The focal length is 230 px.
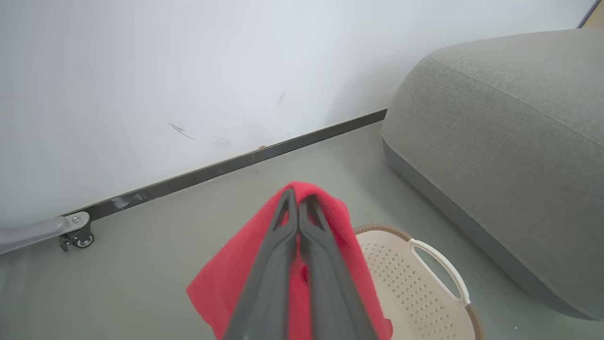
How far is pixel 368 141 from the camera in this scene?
0.792 m

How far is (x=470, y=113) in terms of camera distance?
1.307ft

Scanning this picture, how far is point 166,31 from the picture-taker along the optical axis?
399 millimetres

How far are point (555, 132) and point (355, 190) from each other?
41.1 cm

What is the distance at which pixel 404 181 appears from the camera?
25.99 inches

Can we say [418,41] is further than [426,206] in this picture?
Yes

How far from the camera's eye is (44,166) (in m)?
0.431

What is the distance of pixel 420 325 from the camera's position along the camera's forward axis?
378mm

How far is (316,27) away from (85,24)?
0.431m

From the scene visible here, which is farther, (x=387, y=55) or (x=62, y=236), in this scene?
(x=387, y=55)

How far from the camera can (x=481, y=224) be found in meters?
0.438

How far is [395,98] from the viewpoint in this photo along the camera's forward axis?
0.549 metres

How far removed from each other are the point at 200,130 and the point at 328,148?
1.293 ft

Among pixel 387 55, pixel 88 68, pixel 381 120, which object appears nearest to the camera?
pixel 88 68

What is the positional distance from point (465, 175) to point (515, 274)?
0.716 ft

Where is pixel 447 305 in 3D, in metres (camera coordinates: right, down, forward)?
(0.214, 0.206, 0.326)

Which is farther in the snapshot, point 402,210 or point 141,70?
point 402,210

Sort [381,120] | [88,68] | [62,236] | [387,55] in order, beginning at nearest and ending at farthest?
[88,68] → [62,236] → [387,55] → [381,120]

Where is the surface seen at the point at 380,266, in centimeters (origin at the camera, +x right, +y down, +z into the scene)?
(14.8, 19.1, 43.0)

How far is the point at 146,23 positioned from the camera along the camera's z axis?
14.90 inches

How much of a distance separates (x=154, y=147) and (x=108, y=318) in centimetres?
35.0

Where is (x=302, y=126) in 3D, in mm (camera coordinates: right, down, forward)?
(5, -116, 714)

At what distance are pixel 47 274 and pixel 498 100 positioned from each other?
0.939 m
